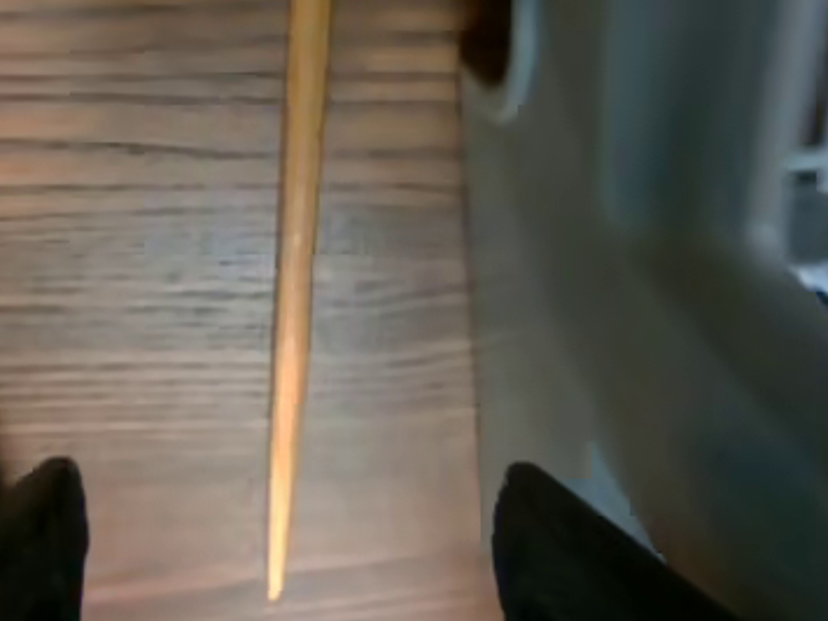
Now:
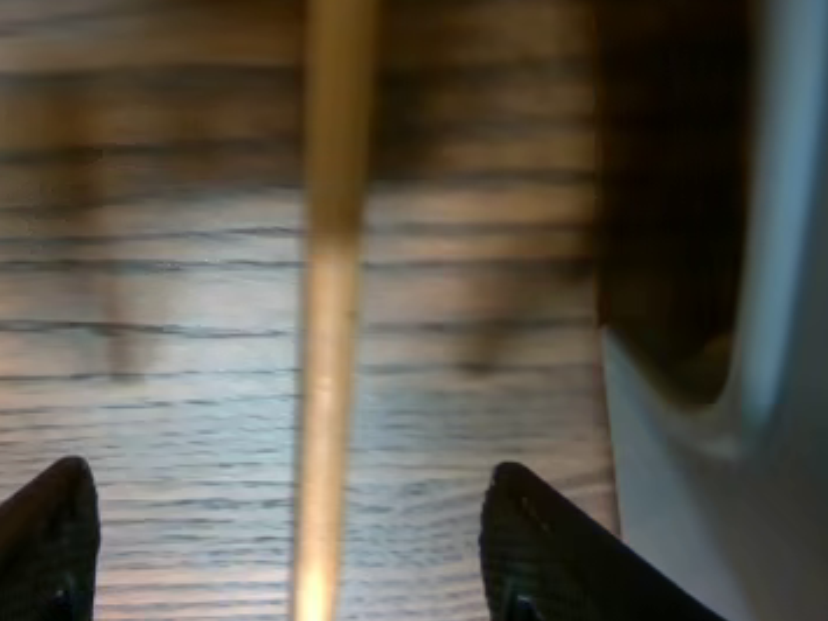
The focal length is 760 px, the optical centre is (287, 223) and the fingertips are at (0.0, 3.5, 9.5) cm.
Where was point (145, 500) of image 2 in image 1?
[163, 291]
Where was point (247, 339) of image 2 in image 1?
[241, 160]
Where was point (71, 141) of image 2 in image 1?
[122, 1]
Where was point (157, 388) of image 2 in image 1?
[174, 198]
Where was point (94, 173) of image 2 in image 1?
[137, 26]
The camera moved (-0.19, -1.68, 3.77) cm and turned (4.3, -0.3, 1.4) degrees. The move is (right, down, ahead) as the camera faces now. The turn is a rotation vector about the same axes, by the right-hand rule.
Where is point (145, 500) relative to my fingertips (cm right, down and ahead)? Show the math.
Match in image 1: (163, 291)
Lens distortion: small
Without the rotation = (163, 291) rotated by (-4.3, 0.3, -1.4) degrees = (168, 352)
Disparity in y = 352 − 500 = -148 px
Pixels from centre = 352 − 223 = 129 px
Depth = (focal length × move down − pixels from centre × move ahead) ÷ disparity = (760 × (-1.68) − 129 × 3.77) ÷ (-148) = (-1276.8 − 486.33) ÷ (-148) = -1763.13 ÷ (-148) = 11.9 cm
Right of the camera = (x − centre x) × depth ÷ focal length = (145 − 287) × 11.9 ÷ 760 = -2.2 cm
Down from the camera = (y − centre y) × depth ÷ focal length = (500 − 223) × 11.9 ÷ 760 = 4.3 cm
From the fingertips = (right, down, depth) − fingertips = (-2.2, 4.3, 11.9) − (0.0, 3.5, 9.5) = (-2.2, 0.8, 2.4) cm
Between the fingers? no
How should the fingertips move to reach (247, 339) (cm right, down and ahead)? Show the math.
Match in image 1: (241, 160)
Lens distortion: small
Without the rotation = (241, 160) rotated by (-4.3, 0.3, -1.4) degrees = (244, 218)
Disparity in y = 218 − 339 = -121 px
Pixels from centre = 218 − 223 = -5 px
Depth = (focal length × move down − pixels from centre × move ahead) ÷ disparity = (760 × (-1.68) − (-5) × 3.77) ÷ (-121) = (-1276.8 − (-18.85)) ÷ (-121) = -1257.95 ÷ (-121) = 10.4 cm
Right of the camera = (x − centre x) × depth ÷ focal length = (247 − 287) × 10.4 ÷ 760 = -0.5 cm
Down from the camera = (y − centre y) × depth ÷ focal length = (339 − 223) × 10.4 ÷ 760 = 1.6 cm
From the fingertips = (right, down, depth) − fingertips = (-0.5, 1.6, 10.4) − (0.0, 3.5, 9.5) = (-0.5, -1.9, 0.9) cm
Between the fingers? no
